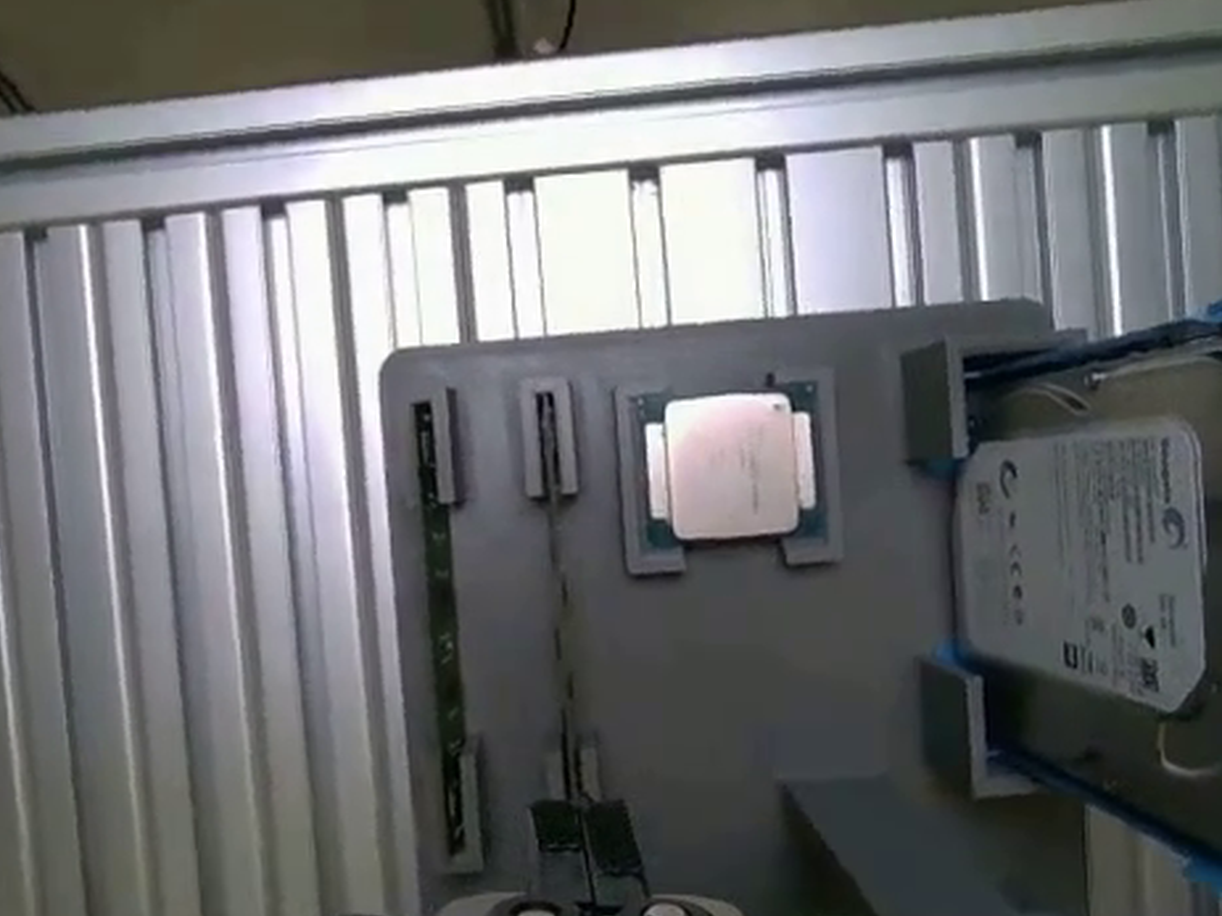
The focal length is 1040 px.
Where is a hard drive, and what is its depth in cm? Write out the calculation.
Location: (1141, 492)
Edge pixels: (1139, 350), (1151, 825)
Span in pixels = √((1151 - 1139)² + (825 - 350)²) = 475 px
Real span ≈ 10.1 cm
Distance from the camera = focal length · real span / span in pixels = 1040 · 10.1 / 475 = 22.1 cm
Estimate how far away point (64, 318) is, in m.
0.339
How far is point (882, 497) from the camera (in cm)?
31.8
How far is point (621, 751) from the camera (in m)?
0.325
